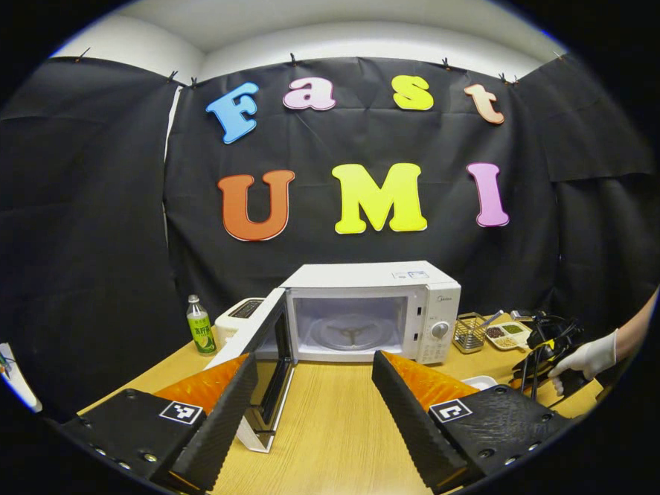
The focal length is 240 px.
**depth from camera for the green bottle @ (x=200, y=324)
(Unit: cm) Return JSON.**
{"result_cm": 51}

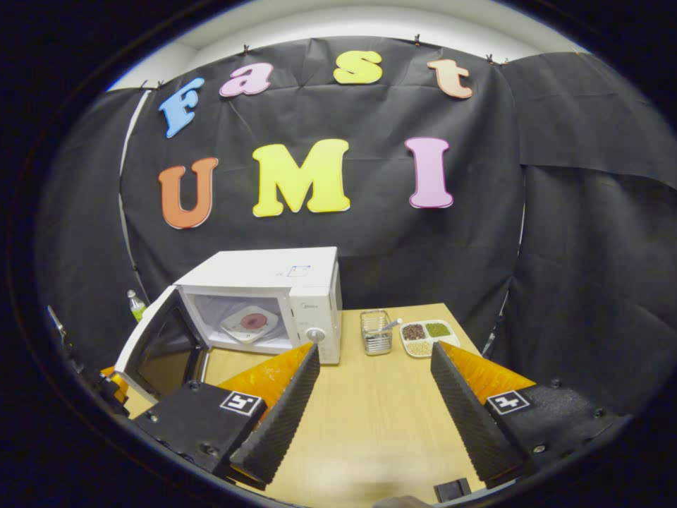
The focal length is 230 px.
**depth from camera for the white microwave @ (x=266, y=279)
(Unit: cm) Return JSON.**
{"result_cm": 51}

